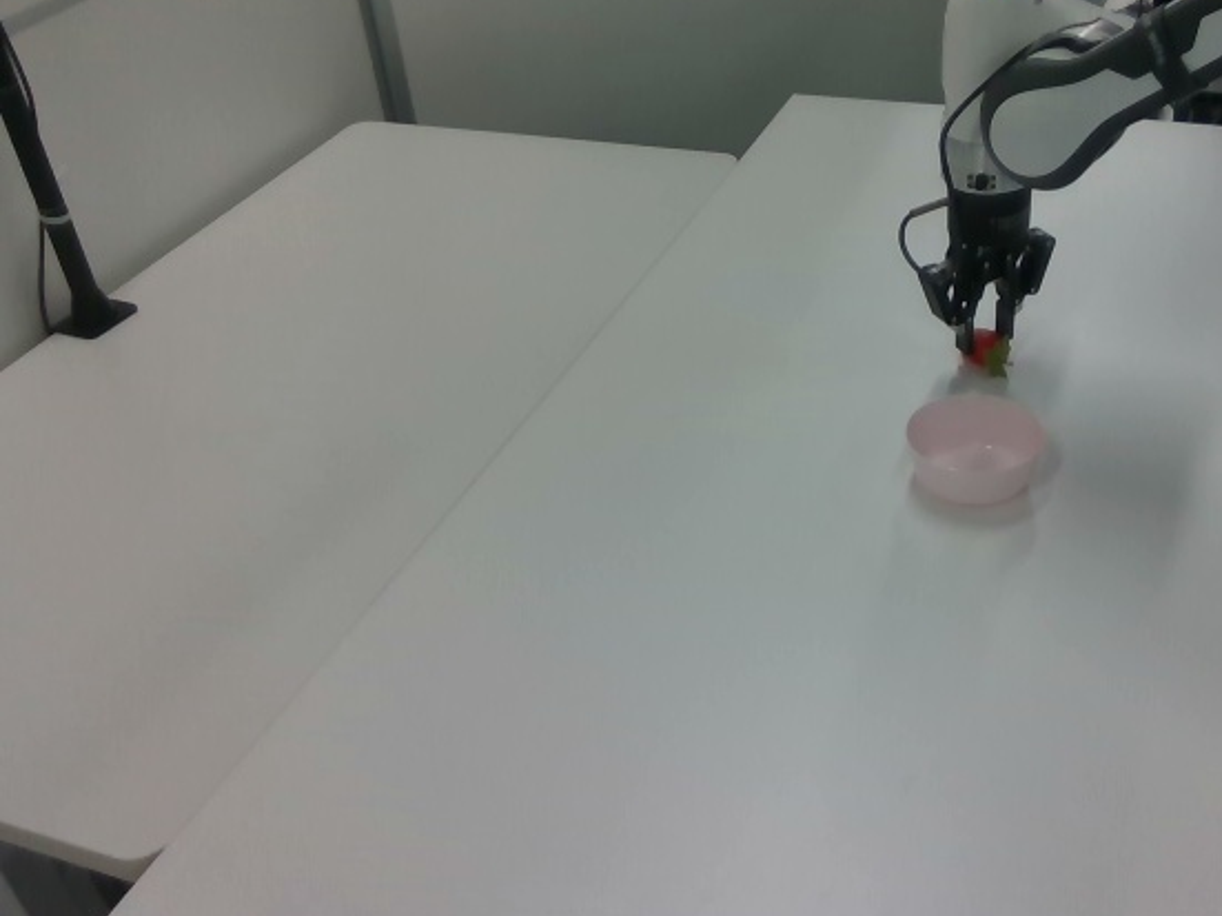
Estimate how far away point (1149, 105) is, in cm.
97.8
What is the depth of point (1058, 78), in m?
1.001
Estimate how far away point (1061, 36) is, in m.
1.065
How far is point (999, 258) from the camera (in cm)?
125.6
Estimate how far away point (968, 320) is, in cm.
127.7
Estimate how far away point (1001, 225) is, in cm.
120.2
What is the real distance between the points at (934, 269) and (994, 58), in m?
0.208
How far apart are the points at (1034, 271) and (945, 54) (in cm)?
24.6
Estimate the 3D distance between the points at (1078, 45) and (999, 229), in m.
0.200
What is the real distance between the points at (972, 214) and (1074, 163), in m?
0.179
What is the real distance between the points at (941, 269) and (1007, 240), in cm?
6.5
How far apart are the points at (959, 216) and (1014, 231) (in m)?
0.051
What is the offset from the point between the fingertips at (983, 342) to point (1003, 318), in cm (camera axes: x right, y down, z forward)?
1.8, -2.3, -0.6
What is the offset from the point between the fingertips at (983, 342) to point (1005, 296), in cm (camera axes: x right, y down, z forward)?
1.7, -4.3, -2.1
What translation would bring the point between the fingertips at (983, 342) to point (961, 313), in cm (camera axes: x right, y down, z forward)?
-3.0, -2.3, -4.5
